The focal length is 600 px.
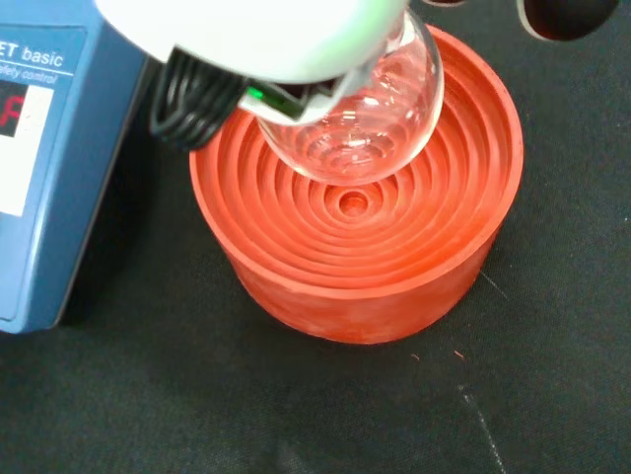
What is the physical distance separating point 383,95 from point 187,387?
0.115m

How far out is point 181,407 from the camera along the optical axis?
0.194 meters

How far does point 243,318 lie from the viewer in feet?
0.672

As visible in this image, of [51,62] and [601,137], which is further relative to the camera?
[601,137]

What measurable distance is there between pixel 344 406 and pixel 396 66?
10.7 cm

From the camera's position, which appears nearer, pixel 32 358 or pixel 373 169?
pixel 373 169

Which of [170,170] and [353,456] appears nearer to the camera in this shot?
[353,456]

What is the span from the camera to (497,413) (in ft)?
0.612

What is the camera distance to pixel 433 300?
0.175 metres

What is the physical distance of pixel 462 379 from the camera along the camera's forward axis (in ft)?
0.628

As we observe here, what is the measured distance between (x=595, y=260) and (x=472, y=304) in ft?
0.145

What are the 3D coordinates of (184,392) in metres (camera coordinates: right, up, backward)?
(-0.043, -0.050, -0.196)

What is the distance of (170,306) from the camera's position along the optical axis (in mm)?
208

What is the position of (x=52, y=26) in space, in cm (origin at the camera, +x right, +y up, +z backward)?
(-8.1, 6.5, -18.7)

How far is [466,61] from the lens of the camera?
17.9 cm

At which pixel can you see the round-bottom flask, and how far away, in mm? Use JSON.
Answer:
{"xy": [365, 118], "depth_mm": 146}

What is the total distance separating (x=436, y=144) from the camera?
0.188 m

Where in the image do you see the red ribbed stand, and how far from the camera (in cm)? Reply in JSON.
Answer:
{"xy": [359, 232], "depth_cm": 18.2}

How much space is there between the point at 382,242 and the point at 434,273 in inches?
1.01
